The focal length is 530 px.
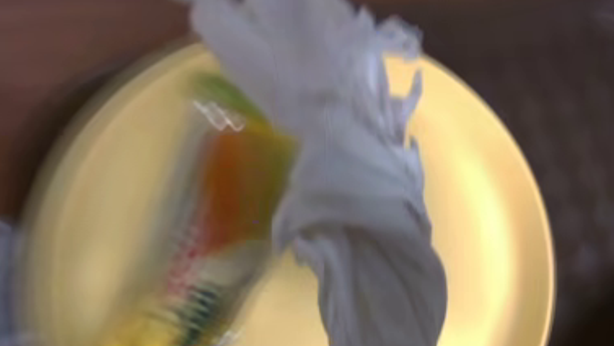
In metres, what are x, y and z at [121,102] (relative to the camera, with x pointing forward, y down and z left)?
(0.208, -0.025, 0.067)

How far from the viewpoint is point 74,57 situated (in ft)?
0.790

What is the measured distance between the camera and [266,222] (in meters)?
0.206

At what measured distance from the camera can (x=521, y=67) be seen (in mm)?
237

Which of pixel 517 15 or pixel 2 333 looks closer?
pixel 2 333

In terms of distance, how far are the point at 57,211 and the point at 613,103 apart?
235mm

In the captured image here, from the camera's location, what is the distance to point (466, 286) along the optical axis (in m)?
0.202

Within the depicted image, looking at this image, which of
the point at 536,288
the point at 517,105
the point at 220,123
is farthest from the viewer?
the point at 517,105

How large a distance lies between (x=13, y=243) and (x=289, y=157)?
0.109 metres

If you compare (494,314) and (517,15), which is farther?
(517,15)

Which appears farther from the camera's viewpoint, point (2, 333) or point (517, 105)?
point (517, 105)

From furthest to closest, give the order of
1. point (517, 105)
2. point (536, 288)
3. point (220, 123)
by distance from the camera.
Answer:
1. point (517, 105)
2. point (220, 123)
3. point (536, 288)

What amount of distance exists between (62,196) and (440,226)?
0.461 ft

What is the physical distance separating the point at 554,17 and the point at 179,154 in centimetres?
18.1

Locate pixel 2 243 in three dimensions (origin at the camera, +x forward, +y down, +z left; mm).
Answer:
(214, 27, 114)

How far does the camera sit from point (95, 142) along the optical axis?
0.205 metres

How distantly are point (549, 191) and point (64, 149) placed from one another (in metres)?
0.202

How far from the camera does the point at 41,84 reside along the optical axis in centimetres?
23.7

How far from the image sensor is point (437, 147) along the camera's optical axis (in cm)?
21.4

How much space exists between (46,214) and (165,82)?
63mm

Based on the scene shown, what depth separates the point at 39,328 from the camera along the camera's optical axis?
0.610ft

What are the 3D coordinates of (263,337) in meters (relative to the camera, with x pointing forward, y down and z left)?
(0.201, 0.062, 0.016)

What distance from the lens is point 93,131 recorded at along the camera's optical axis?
0.205 m
